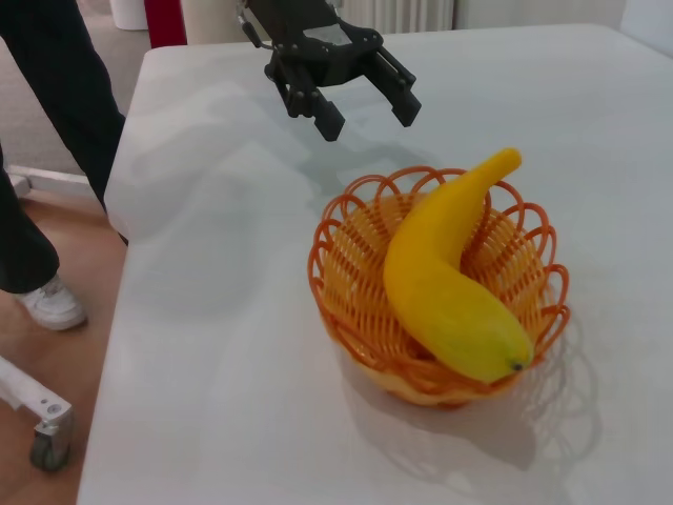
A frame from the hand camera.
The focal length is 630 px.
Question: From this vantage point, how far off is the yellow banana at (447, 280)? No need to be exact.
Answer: 26 cm

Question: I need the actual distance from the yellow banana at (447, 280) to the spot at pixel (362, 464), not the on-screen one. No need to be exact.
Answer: 8 cm

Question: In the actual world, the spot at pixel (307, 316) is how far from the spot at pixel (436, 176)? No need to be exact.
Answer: 12 cm

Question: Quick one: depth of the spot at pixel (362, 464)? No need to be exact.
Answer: 26 cm

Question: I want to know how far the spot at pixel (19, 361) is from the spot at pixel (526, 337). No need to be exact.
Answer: 147 cm

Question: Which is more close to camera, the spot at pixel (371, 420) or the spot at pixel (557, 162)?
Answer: The spot at pixel (371, 420)

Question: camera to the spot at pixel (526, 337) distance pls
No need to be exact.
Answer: 23 cm

